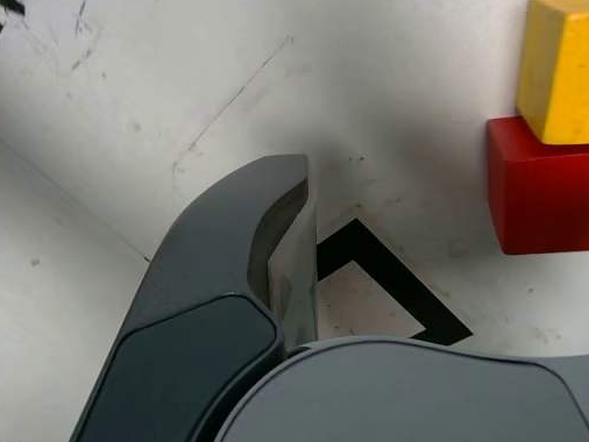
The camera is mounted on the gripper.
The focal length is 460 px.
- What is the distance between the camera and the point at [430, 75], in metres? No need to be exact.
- around 0.17 metres
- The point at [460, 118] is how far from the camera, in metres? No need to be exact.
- around 0.18 metres
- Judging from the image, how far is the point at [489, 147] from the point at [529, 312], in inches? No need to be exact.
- around 4 inches
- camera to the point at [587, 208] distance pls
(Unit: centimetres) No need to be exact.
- around 15 centimetres
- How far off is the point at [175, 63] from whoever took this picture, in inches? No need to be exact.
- around 8 inches
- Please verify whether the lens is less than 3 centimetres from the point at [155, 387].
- no
